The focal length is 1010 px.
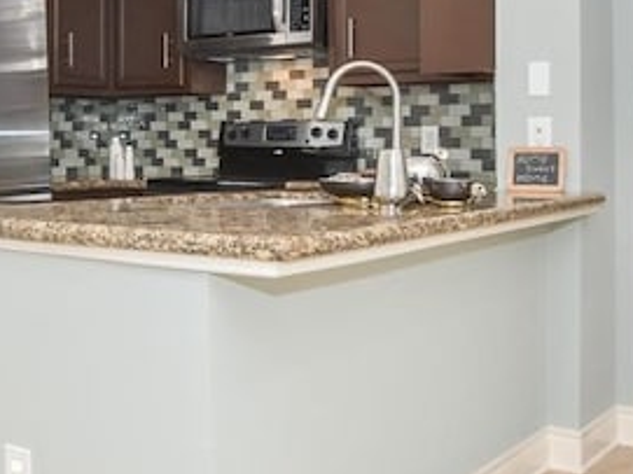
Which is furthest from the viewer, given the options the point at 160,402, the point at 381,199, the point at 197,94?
the point at 197,94

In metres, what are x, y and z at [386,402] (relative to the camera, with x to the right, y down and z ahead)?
(0.16, 0.39, 2.53)

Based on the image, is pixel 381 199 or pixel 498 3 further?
pixel 498 3

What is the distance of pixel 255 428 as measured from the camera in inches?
80.9

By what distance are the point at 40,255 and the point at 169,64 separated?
296 cm

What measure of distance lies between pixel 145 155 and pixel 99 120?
0.32m

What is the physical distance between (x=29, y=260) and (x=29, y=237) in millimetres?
104

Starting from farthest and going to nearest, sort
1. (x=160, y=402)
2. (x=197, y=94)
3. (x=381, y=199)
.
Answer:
(x=197, y=94)
(x=381, y=199)
(x=160, y=402)

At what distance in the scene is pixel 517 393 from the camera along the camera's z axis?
3317mm

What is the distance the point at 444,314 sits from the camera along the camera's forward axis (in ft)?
9.22

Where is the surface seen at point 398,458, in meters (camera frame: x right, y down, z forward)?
(0.19, 0.54, 2.59)

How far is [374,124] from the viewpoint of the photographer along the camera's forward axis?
470cm

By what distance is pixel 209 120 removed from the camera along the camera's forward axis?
528 cm

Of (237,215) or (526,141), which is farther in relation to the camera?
(526,141)

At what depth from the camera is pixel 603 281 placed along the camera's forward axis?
370cm

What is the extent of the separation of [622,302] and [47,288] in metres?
2.36

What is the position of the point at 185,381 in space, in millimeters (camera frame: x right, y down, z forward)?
(-249, 272, 1939)

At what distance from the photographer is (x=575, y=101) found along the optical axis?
3437 millimetres

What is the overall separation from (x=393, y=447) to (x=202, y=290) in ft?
2.90

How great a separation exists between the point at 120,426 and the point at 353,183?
0.97 metres

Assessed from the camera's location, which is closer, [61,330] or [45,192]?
[61,330]

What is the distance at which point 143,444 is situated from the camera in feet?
6.61

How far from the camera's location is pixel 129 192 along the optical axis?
186 inches
